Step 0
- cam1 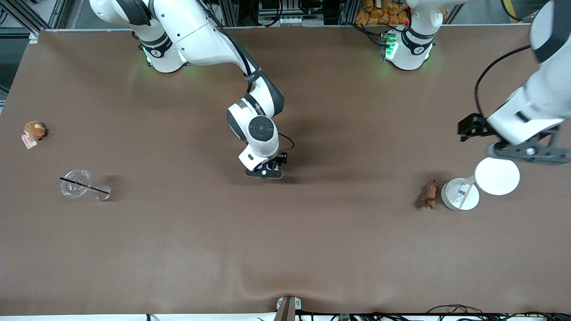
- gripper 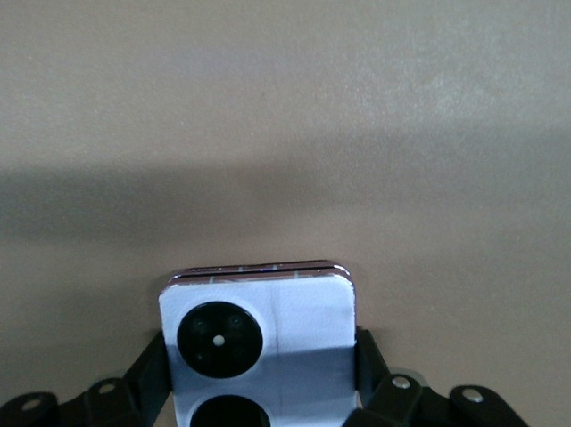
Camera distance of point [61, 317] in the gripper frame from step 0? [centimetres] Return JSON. {"result_cm": 13.9}
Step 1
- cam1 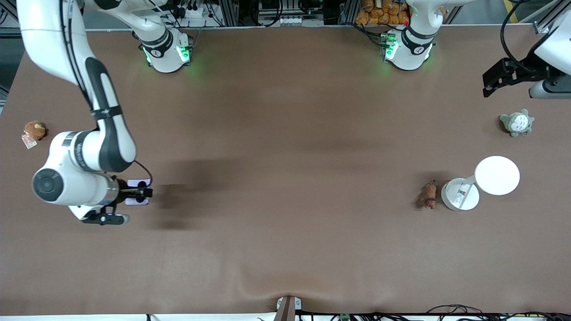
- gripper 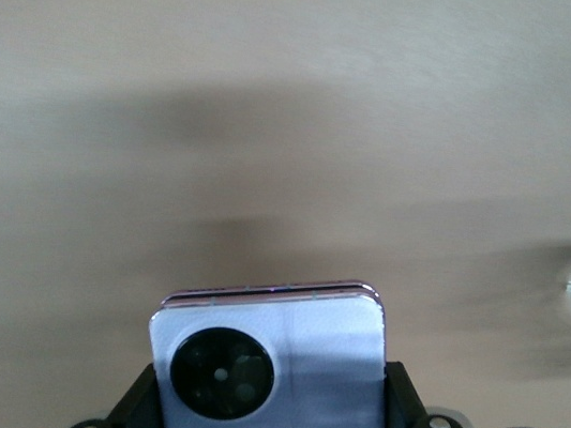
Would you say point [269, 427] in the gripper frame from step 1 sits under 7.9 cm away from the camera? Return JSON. {"result": false}
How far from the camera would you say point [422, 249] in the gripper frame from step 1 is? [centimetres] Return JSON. {"result_cm": 25.6}
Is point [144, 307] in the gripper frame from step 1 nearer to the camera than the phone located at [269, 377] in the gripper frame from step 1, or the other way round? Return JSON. {"result": "phone located at [269, 377] in the gripper frame from step 1"}
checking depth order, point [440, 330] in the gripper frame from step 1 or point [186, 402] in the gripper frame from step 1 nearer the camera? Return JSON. {"result": "point [186, 402] in the gripper frame from step 1"}
